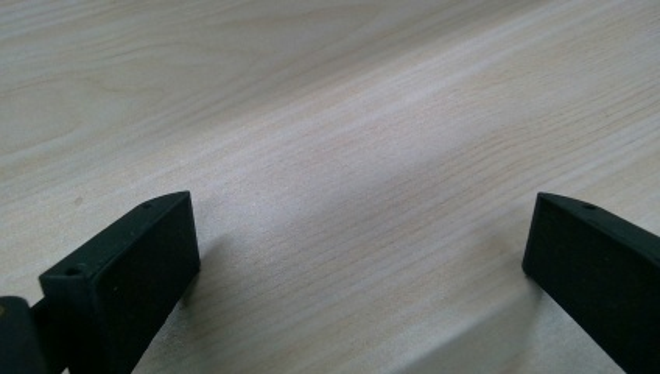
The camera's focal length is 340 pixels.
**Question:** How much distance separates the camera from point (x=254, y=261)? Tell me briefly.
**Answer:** 135 mm, roughly.

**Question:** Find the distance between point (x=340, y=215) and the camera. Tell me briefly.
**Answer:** Roughly 143 mm from the viewpoint.

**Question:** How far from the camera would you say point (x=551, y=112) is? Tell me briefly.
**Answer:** That's 165 mm.

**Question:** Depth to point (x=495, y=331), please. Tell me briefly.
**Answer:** Approximately 124 mm.

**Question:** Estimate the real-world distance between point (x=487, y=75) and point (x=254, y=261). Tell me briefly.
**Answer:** My estimate is 148 mm.

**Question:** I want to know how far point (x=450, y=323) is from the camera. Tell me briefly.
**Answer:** The depth is 125 mm.

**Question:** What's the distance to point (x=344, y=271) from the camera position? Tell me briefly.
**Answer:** Looks like 133 mm.

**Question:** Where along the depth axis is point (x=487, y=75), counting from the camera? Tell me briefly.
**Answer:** It's 175 mm away.

